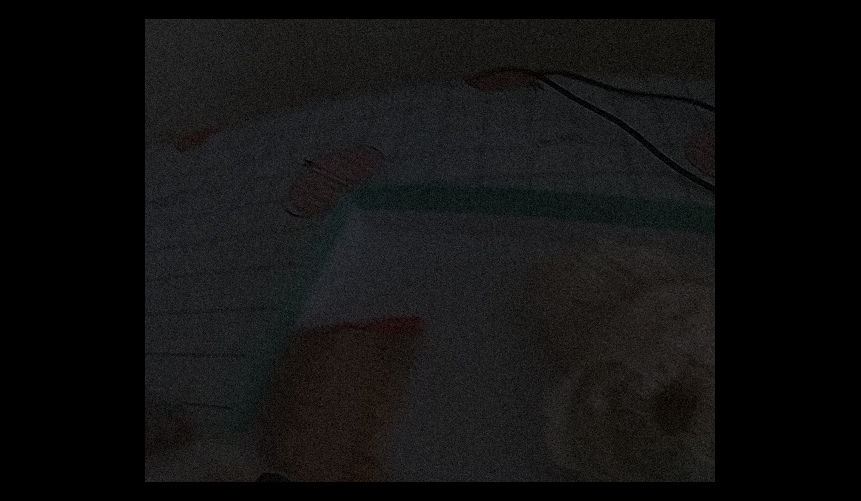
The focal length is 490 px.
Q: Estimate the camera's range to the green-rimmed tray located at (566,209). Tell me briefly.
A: Around 22.9 centimetres.
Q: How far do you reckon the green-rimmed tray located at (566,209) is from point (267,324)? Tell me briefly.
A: It comes to 17.2 centimetres.
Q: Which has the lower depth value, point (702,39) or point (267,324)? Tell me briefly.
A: That's point (267,324).
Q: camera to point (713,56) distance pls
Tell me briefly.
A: It's roughly 39.4 centimetres from the lens.
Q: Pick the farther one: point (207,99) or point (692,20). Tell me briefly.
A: I think point (207,99).
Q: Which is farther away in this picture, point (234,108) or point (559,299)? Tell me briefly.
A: Point (234,108) is the more distant one.
